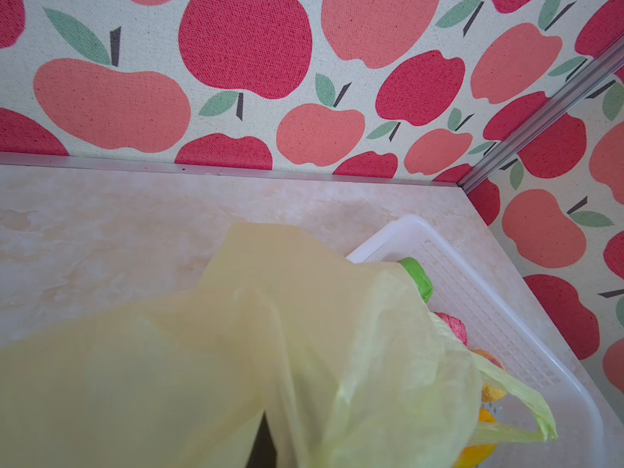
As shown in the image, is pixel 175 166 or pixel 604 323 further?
pixel 604 323

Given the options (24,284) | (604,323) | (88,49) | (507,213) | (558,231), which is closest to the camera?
(24,284)

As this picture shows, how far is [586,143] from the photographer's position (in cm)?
65.2

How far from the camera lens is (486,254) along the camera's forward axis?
0.69 m

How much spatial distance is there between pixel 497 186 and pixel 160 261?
2.798 ft

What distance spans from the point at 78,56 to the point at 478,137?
807mm

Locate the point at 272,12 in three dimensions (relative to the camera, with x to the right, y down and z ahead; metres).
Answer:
(-0.052, -0.267, 0.351)

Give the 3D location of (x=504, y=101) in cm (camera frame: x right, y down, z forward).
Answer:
(41.8, -27.3, 64.5)

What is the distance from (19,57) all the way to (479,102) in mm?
770

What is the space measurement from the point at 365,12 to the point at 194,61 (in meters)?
0.25

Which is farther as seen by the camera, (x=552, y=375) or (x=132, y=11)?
(x=552, y=375)

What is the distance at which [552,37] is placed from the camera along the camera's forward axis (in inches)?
21.49

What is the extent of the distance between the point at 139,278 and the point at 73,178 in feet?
0.57

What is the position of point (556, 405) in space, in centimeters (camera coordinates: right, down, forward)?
(33.7, 22.4, 42.0)

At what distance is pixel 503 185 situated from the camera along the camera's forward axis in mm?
791

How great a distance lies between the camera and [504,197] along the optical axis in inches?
31.18

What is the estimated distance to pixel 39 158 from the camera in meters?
0.36

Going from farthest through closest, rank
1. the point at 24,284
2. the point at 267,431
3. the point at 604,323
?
the point at 604,323
the point at 24,284
the point at 267,431

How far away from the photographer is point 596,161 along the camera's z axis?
0.64 meters

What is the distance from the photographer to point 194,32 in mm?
334

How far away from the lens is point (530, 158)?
2.420ft

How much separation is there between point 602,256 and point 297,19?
75.1 cm

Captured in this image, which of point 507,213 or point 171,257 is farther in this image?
point 507,213
